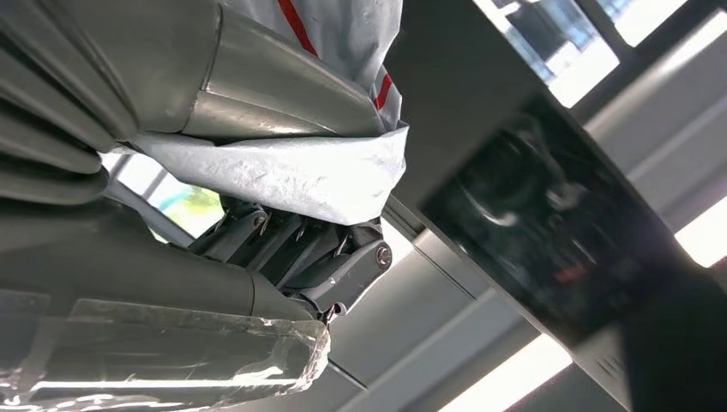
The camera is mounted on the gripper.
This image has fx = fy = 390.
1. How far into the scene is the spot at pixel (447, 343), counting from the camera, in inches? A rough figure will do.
116
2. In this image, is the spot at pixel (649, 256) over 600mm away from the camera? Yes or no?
No
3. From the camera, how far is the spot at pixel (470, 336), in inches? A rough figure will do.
115
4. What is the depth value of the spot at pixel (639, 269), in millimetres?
368
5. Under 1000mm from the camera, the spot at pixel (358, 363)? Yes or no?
No
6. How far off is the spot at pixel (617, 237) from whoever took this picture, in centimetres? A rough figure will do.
36
